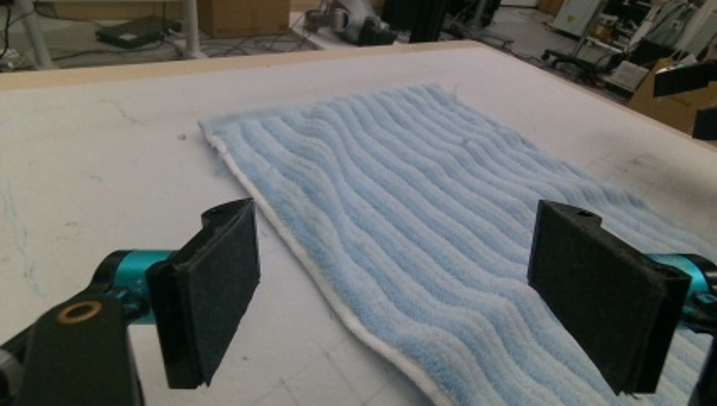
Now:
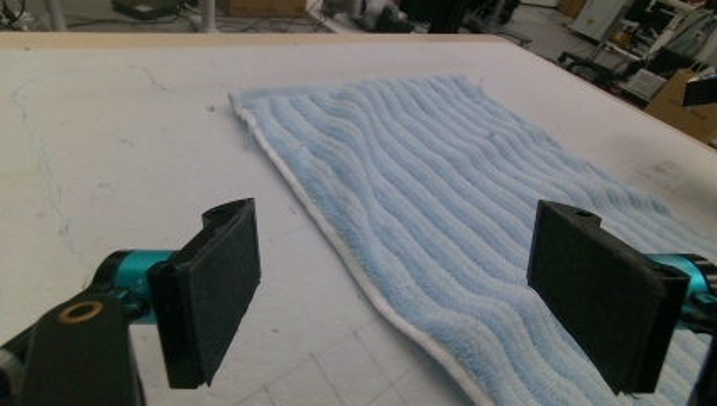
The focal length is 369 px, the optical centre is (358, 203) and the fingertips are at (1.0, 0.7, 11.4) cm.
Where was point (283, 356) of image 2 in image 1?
[253, 383]
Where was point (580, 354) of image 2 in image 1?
[560, 357]
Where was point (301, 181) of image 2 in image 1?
[272, 204]
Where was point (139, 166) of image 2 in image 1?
[108, 201]
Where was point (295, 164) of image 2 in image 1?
[266, 187]
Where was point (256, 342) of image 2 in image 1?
[225, 372]
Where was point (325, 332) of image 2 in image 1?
[296, 356]
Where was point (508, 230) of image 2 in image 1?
[482, 237]
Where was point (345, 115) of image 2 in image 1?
[316, 134]
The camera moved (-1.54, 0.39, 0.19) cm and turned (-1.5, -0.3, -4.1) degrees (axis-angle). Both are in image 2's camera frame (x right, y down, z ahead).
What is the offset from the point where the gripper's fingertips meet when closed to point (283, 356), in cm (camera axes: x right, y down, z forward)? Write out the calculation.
Same point in image 1: (253, 383)
Lens distortion: small
Without the rotation = (253, 383) rotated by (1.5, 0.3, 4.1) degrees = (244, 363)
Disparity in x = 244 − 283 = -39 px
Pixels from centre = 244 − 358 = -114 px
Depth = (focal length × move right − pixels from centre × move ahead) / disparity = (369 × (-1.54) − (-114) × 0.19) / (-39) = (-568.26 − (-21.66)) / (-39) = -546.6 / (-39) = 14.0 cm
Right of the camera = (x − centre x) × depth / focal length = (283 − 358) × 14.0 / 369 = -2.8 cm
Down from the camera = (y − centre y) × depth / focal length = (356 − 203) × 14.0 / 369 = 5.8 cm
Offset = (right, down, depth) − fingertips = (-2.8, 5.8, 14.0) − (1.0, 0.7, 11.4) = (-3.8, 5.1, 2.6) cm
Between the fingers? no
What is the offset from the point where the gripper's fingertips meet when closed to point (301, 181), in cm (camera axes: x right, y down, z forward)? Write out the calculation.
Same point in image 1: (272, 204)
Lens distortion: small
Without the rotation = (272, 204) rotated by (1.5, 0.3, 4.1) degrees = (274, 188)
Disparity in x = 274 − 301 = -27 px
Pixels from centre = 274 − 358 = -84 px
Depth = (focal length × move right − pixels from centre × move ahead) / disparity = (369 × (-1.54) − (-84) × 0.19) / (-27) = (-568.26 − (-15.96)) / (-27) = -552.3 / (-27) = 20.5 cm
Right of the camera = (x − centre x) × depth / focal length = (301 − 358) × 20.5 / 369 = -3.2 cm
Down from the camera = (y − centre y) × depth / focal length = (181 − 203) × 20.5 / 369 = -1.2 cm
Offset = (right, down, depth) − fingertips = (-3.2, -1.2, 20.5) − (1.0, 0.7, 11.4) = (-4.2, -1.9, 9.1) cm
Between the fingers? no
